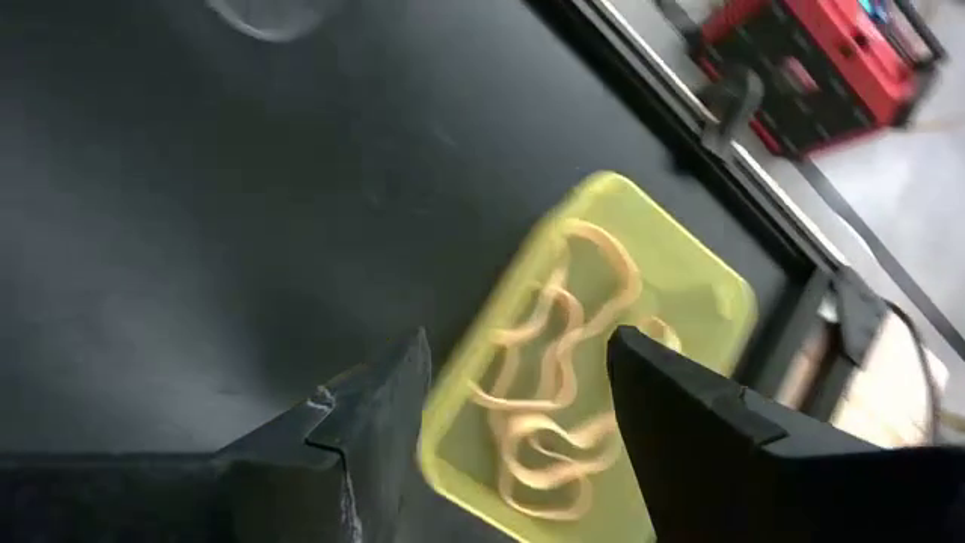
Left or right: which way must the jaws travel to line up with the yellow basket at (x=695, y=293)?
right

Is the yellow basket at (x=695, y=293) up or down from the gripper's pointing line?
down

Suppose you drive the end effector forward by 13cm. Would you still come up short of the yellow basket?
yes

